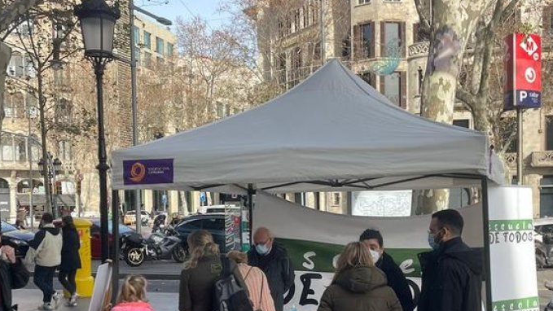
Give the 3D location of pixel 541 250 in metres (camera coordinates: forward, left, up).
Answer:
(20.17, -7.57, -2.71)

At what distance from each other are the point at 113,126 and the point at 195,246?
145 ft

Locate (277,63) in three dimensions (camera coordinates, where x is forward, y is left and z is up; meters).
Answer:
(39.67, -0.06, 5.06)

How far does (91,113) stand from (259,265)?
1492 inches

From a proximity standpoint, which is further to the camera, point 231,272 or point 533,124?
point 533,124

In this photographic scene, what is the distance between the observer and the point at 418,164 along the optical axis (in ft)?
17.3

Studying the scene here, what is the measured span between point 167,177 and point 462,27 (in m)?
6.01

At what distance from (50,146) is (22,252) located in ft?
129

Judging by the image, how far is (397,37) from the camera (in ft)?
149

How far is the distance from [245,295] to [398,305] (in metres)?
1.31

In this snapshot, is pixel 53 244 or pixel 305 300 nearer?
pixel 305 300

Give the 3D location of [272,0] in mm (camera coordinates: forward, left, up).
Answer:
(37783, 192, 8085)

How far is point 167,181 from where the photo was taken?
19.1ft

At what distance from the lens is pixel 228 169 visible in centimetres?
569

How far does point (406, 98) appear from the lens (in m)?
46.1

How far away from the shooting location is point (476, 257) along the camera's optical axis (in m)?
4.71

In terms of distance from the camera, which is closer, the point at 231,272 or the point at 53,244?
the point at 231,272

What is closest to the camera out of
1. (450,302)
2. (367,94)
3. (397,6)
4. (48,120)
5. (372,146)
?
(450,302)

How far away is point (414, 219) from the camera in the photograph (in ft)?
24.4

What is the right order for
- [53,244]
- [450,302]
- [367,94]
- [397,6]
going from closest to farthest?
[450,302]
[367,94]
[53,244]
[397,6]

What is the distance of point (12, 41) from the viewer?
5211 centimetres

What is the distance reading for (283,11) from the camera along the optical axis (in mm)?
37550

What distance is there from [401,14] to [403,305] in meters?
41.3
